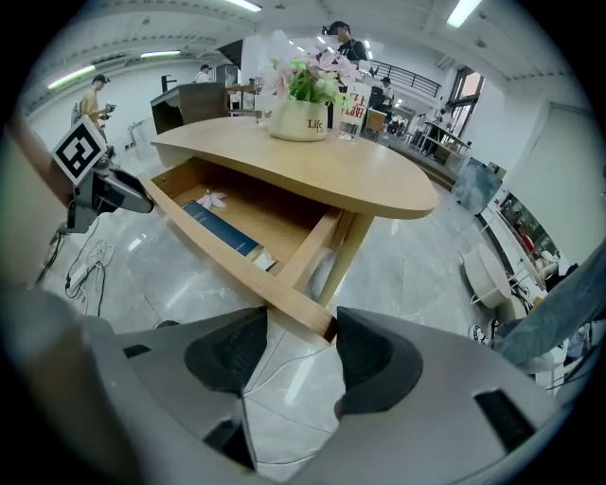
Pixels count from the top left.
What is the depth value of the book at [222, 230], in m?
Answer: 0.14
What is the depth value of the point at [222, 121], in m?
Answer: 0.45
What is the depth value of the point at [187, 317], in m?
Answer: 0.37
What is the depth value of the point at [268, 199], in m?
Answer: 0.27
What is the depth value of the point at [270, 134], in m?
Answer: 0.27
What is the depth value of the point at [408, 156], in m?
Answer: 2.14
